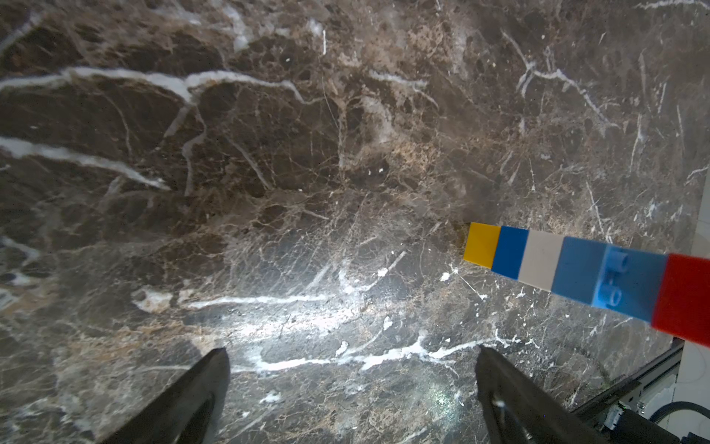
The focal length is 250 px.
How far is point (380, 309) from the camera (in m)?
0.19
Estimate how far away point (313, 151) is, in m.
0.15
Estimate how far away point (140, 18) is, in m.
0.11
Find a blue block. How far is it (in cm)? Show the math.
Location: (514, 236)
Opposite edges: (504, 275), (515, 228)
Size in the image = √((515 - 504)² + (275 - 228)²) = 48 px
Real size ≈ 3.1 cm
Distance = focal length × real size / size in the image = 250 × 3.1 / 48 = 16.1 cm
